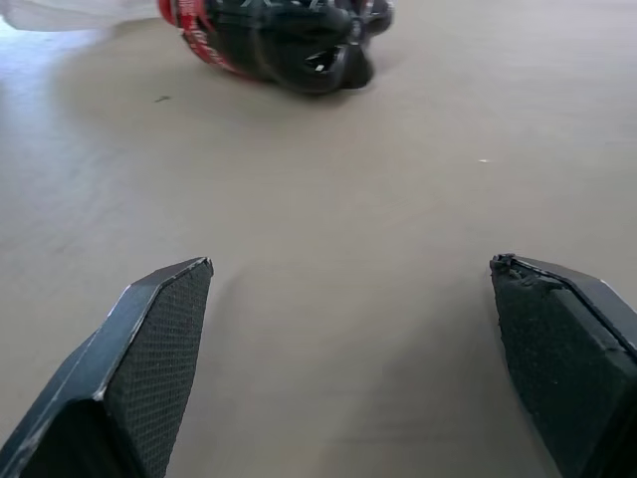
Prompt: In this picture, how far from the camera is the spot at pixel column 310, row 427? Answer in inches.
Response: 3.3 in.

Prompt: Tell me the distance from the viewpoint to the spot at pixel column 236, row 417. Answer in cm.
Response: 8.4 cm.

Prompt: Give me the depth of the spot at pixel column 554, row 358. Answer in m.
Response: 0.070 m.

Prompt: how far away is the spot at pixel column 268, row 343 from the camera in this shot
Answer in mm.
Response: 99 mm.

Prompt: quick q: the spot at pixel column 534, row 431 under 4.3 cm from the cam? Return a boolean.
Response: False

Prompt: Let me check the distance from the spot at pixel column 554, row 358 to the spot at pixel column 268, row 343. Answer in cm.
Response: 6.2 cm.

